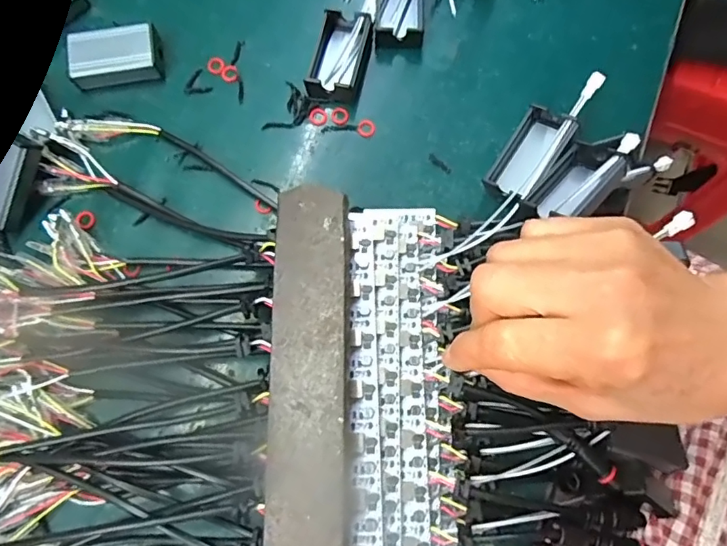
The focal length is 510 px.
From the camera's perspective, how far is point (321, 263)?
23.9 cm

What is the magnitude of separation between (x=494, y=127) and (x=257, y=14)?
0.538 feet

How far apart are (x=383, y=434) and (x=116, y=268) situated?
17.1cm

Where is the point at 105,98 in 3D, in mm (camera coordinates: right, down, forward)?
(-156, -105, 307)

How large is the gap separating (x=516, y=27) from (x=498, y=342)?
0.217 m

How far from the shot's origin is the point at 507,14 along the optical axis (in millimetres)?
319

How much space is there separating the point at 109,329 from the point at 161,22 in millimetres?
191

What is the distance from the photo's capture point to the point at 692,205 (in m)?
0.744

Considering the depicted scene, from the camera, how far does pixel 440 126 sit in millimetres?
305

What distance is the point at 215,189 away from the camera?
0.296m

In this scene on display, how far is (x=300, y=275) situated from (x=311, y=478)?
0.090 metres

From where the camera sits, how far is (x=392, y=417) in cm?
24.8

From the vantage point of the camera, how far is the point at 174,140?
0.298m

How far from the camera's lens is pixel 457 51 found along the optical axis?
31.7 centimetres

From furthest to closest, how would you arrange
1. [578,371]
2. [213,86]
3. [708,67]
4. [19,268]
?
[708,67], [213,86], [19,268], [578,371]

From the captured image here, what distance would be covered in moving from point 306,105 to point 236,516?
0.734 feet

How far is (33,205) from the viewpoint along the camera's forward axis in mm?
290

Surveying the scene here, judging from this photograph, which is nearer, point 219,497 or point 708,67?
point 219,497

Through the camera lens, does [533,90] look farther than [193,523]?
Yes

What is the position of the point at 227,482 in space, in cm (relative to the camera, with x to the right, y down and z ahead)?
(-6.5, 9.9, 24.2)

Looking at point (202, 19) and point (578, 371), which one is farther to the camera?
point (202, 19)

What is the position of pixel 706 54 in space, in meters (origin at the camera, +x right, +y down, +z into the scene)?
(0.381, -0.242, 0.564)

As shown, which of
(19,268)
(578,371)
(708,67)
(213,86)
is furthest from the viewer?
(708,67)
